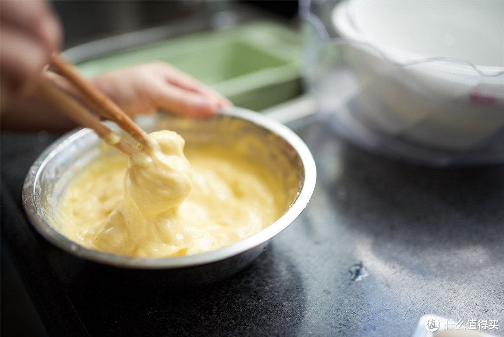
In camera coordinates, the wooden chopstick seen at <101, 101> has a depth of 304 mm.
In camera coordinates, the point at <485, 283> has a depth of 338 mm.
In camera coordinates, the point at <234, 156> has a depth of 439 mm.
In camera coordinates, the point at <406, 155> has a depth of 454 mm.
